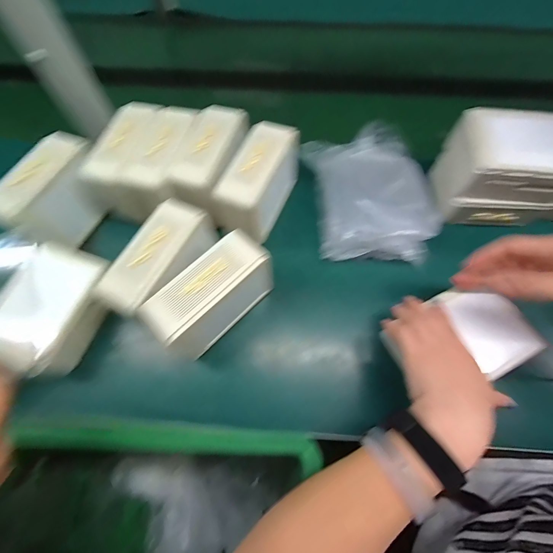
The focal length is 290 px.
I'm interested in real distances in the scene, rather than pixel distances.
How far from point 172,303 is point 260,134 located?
0.791 ft

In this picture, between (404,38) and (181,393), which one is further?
(404,38)

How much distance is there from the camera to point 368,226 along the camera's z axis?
38.3 centimetres

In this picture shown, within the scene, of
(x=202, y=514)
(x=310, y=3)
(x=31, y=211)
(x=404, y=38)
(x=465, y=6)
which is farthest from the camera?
(x=465, y=6)

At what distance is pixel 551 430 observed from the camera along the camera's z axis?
37.9cm

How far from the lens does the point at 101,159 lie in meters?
0.361

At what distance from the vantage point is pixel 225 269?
0.317m

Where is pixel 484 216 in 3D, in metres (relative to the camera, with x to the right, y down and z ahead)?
(0.304, -0.087, 0.428)

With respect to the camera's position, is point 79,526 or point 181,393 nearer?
point 181,393

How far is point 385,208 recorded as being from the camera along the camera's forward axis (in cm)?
39.1

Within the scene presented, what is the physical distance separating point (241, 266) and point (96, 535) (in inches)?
25.54

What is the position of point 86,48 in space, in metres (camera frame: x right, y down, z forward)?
(-0.416, -0.499, 0.640)

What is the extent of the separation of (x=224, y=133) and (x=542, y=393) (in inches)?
21.48

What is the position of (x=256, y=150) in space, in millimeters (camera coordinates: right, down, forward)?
(-25, -158, 366)

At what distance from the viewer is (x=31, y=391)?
33.0 centimetres

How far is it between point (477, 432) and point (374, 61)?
718 mm

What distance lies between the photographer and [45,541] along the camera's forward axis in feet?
1.644

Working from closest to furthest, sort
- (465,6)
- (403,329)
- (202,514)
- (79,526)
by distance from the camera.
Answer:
(403,329), (202,514), (79,526), (465,6)

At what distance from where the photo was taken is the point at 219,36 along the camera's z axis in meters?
0.637

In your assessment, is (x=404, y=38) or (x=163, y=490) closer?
(x=163, y=490)

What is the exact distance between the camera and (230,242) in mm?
330

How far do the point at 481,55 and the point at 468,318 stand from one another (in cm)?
66.9

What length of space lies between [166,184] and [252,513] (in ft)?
1.771
